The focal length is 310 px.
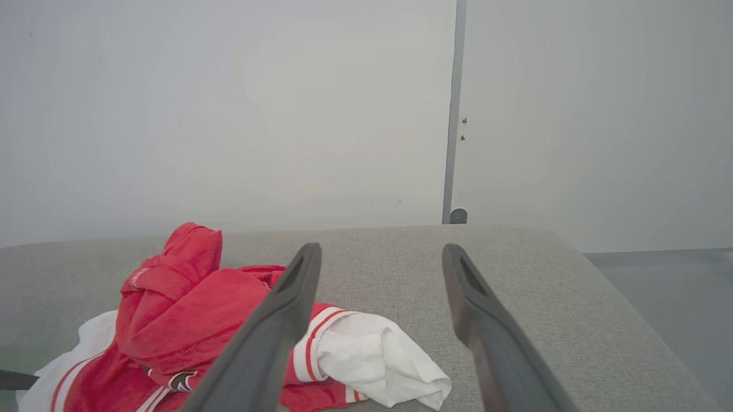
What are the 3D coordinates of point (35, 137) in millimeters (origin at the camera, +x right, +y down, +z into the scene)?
(-687, -142, 624)

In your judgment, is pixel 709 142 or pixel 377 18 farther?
pixel 709 142

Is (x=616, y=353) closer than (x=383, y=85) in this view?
Yes

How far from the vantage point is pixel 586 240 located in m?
0.825

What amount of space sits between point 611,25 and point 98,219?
1180 mm

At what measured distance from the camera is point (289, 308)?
0.270ft

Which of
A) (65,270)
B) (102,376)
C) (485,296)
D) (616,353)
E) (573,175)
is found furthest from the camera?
(573,175)

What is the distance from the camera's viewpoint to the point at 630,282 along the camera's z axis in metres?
0.934

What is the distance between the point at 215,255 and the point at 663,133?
36.87 inches

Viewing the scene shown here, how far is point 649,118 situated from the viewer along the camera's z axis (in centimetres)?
64.9

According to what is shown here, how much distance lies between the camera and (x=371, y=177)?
672 millimetres

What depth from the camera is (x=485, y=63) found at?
1.950 ft

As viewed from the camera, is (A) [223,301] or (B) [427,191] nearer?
(A) [223,301]

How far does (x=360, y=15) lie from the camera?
522 mm

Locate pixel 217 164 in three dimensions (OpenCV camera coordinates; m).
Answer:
(-0.314, -0.088, 0.658)

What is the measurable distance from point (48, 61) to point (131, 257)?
0.426 m

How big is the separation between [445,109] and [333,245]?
1.148 feet

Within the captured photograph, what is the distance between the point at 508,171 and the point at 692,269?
2.541ft

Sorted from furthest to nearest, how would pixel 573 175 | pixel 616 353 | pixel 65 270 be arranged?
pixel 573 175 > pixel 65 270 > pixel 616 353

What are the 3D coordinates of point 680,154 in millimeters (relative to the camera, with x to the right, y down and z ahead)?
(758, -123, 690)

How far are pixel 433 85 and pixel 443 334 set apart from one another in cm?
44.9

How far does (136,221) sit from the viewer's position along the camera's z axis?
72.7cm

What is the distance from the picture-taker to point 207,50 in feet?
1.800
